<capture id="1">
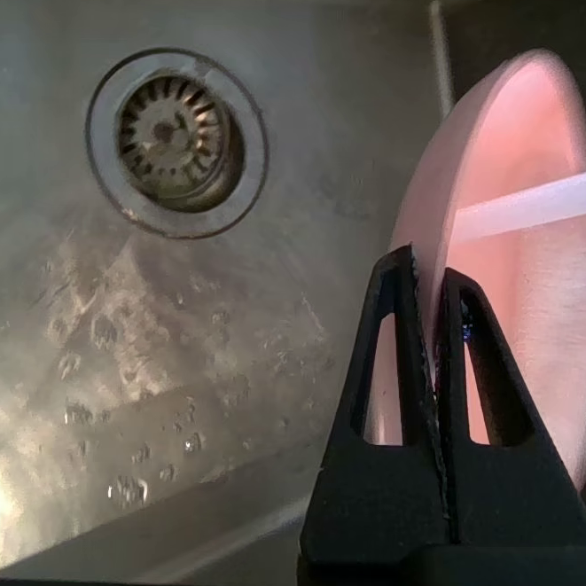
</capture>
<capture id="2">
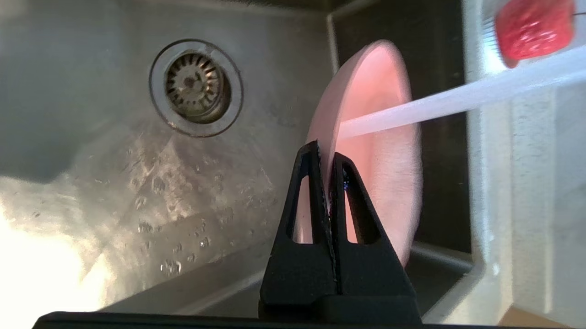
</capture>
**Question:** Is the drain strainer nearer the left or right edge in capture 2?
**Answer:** Left

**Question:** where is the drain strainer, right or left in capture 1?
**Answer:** Left

